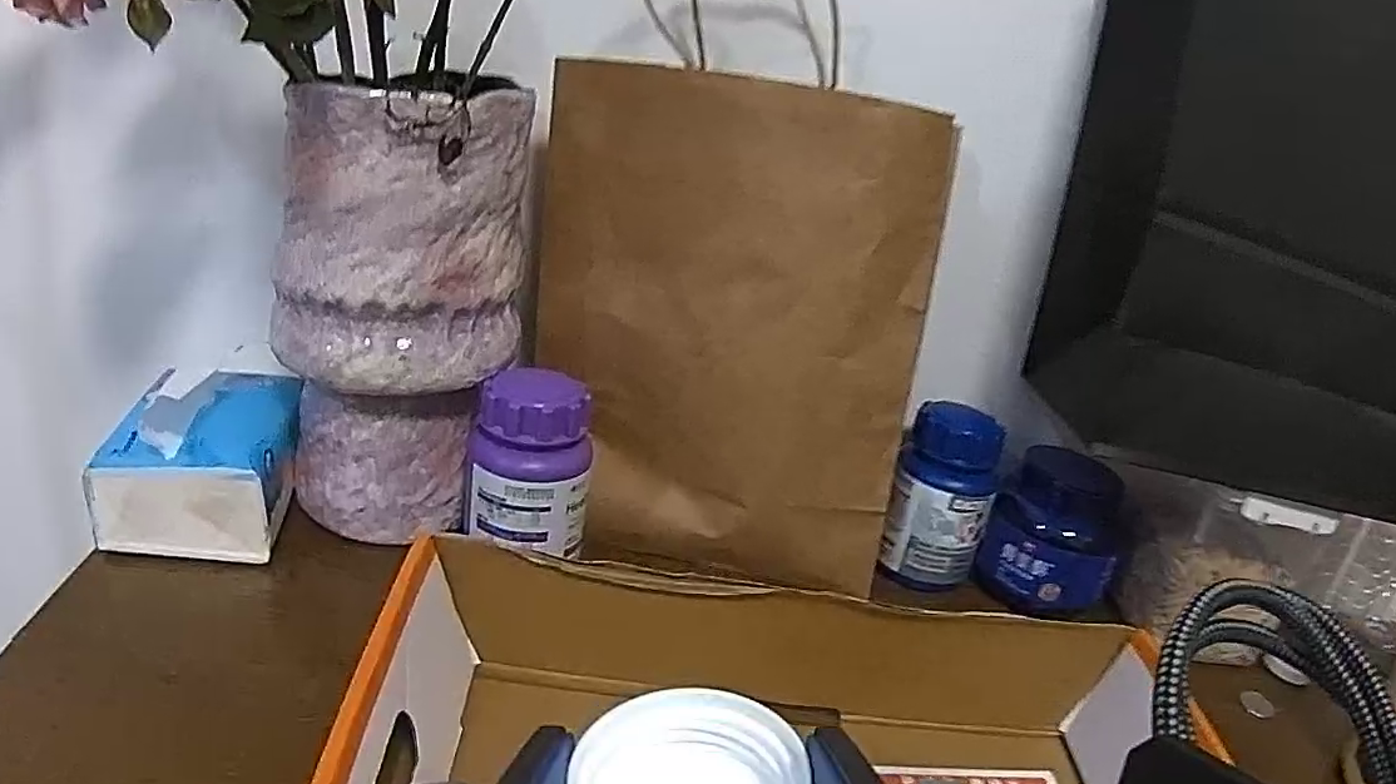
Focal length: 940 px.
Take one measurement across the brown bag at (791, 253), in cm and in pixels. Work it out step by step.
Actual size ≈ 20.2 cm
Opposite edges: (543, 213), (931, 277)
Size in the image = √((931 − 543)² + (277 − 213)²) = 393 px
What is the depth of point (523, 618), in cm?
39.1
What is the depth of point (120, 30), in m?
0.445
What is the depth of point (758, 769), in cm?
13.4
